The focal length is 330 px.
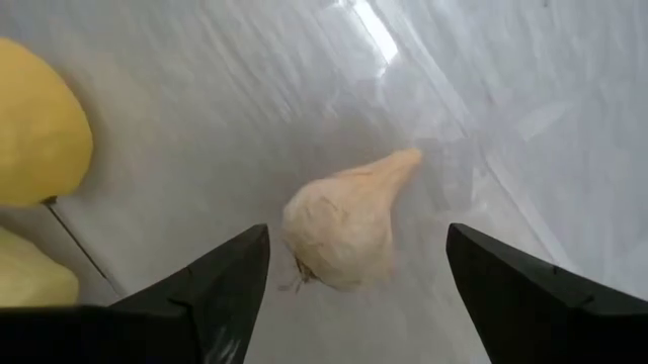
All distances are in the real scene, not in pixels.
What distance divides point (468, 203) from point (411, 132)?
0.147 feet

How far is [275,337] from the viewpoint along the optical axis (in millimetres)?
182

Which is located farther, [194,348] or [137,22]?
[137,22]

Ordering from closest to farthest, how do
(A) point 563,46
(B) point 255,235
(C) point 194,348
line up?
1. (C) point 194,348
2. (B) point 255,235
3. (A) point 563,46

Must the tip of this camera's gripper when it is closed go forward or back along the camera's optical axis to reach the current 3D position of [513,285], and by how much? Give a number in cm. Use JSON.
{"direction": "back", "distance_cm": 3.5}

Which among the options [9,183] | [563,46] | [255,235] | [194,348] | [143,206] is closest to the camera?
[194,348]

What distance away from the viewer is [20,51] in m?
0.12

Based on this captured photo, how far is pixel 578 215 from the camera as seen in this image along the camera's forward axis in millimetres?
159

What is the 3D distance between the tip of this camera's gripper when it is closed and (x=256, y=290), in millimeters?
36

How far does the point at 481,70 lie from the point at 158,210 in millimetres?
172

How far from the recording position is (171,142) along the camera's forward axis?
0.16m

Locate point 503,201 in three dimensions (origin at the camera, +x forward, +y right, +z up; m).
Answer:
(0.160, 0.086, -0.007)

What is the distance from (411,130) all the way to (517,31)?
62mm

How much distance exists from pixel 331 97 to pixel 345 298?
4.08 inches

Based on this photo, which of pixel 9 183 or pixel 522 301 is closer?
pixel 522 301

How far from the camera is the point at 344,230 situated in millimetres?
113

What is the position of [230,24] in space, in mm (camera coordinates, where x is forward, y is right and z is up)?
(151, -45, 74)

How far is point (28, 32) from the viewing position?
156 mm

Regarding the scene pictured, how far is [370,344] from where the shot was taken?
18.0 cm

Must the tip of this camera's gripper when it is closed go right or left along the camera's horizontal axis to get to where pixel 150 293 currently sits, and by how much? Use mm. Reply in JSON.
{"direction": "left", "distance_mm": 45}

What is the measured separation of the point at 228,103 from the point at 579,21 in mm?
161

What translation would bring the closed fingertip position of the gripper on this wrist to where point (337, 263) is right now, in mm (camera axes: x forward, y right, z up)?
(5, -7, -8)

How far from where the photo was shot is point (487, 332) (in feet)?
0.28

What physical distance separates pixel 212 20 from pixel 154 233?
0.11 meters

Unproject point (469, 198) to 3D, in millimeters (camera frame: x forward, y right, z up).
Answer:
(161, 69, -6)

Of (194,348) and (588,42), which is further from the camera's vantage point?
(588,42)

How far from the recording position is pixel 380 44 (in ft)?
0.49
